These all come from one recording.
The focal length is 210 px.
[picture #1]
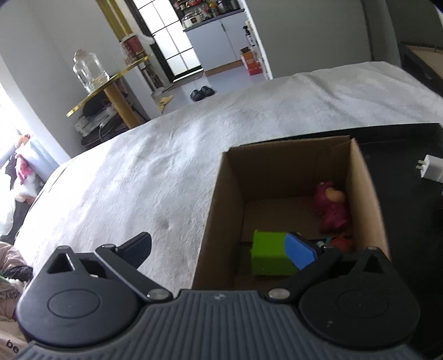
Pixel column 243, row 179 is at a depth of 267 millimetres.
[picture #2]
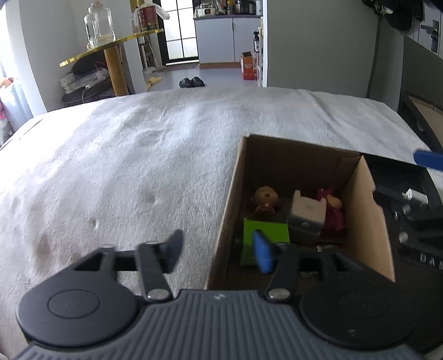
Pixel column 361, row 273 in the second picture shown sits 60 millimetres from the camera.
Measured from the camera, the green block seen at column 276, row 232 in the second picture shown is 201 millimetres away.
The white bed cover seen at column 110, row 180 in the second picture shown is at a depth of 353 millimetres.
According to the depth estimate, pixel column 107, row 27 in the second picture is 588 millimetres from the camera.
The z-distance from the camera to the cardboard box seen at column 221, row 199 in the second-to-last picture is 217 millimetres.
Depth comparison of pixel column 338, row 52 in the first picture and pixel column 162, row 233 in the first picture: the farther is pixel column 338, row 52 in the first picture.
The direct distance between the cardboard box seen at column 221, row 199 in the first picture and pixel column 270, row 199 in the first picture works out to 98 millimetres.
